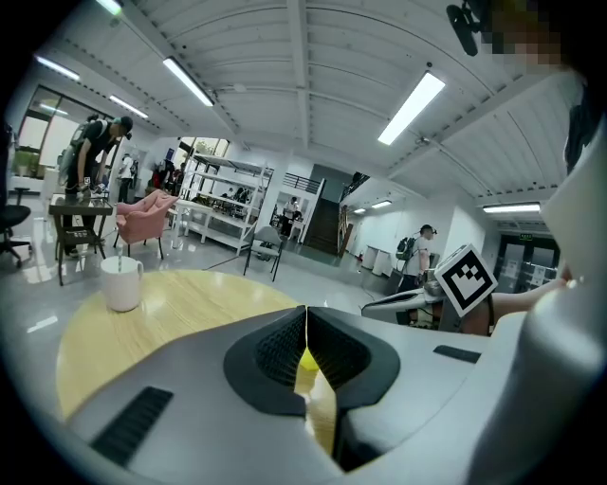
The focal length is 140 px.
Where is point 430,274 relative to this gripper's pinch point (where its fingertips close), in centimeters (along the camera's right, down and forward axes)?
(19.3, 0.0, 7.3)

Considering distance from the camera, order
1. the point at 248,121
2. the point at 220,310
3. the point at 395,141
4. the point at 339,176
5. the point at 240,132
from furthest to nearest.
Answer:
the point at 339,176
the point at 240,132
the point at 248,121
the point at 395,141
the point at 220,310

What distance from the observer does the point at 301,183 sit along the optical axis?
4.31 meters

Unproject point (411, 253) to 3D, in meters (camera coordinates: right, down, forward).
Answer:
(1.867, 0.222, 2.168)

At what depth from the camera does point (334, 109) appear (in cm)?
176.9

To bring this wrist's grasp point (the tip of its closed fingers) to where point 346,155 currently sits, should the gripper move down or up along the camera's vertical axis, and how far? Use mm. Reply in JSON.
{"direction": "up", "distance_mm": 2023}

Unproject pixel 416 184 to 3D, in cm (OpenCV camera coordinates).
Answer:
(283.7, -143.2, 293.8)

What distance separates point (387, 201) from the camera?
4.12 metres

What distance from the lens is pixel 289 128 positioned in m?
2.63

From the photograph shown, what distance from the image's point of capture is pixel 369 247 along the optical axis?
447.0 cm

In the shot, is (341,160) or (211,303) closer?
(211,303)

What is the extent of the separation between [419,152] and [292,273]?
3.22m

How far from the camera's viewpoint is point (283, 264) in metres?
3.16

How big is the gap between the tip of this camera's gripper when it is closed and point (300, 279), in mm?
2653

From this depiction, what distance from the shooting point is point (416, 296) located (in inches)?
6.88

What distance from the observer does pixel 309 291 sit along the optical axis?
231.8 cm

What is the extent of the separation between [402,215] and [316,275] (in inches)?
129.79

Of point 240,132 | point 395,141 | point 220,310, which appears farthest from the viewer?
point 240,132

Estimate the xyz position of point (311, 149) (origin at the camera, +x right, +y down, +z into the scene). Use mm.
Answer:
(168, -2130, 2993)

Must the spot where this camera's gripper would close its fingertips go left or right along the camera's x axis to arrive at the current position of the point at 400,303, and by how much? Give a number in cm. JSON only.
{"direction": "right", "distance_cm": 13.1}

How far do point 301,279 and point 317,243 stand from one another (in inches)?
69.29

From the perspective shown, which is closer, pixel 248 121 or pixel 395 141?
pixel 395 141

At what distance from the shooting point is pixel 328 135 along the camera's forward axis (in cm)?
254.8

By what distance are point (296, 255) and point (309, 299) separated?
156.0 cm

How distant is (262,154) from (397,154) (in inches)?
177.93

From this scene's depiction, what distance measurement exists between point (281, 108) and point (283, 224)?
2.86 metres

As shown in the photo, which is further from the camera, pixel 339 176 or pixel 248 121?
pixel 339 176
